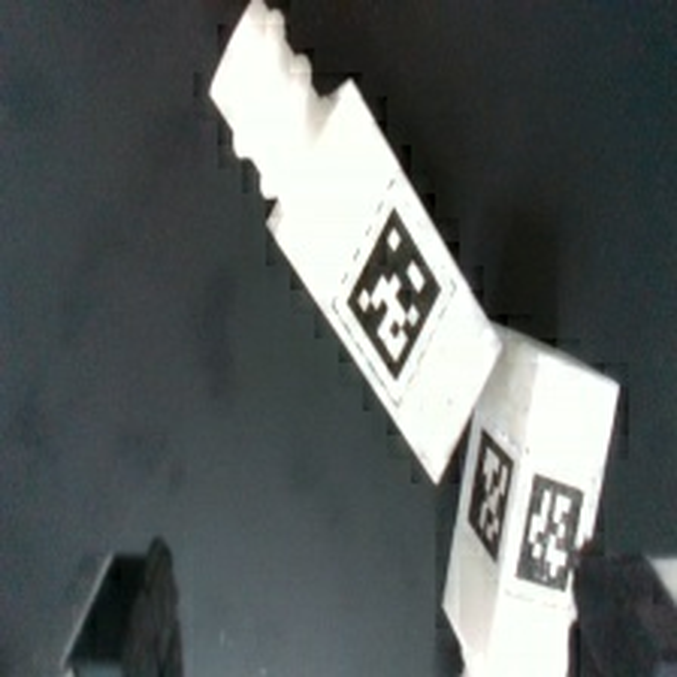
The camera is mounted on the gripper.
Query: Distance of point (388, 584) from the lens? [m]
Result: 0.173 m.
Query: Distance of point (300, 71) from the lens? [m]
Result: 0.125 m.
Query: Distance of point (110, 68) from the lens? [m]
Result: 0.137 m.
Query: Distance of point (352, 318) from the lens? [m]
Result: 0.128 m.
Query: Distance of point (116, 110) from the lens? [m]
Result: 0.138 m.
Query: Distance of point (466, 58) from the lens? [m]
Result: 0.161 m.
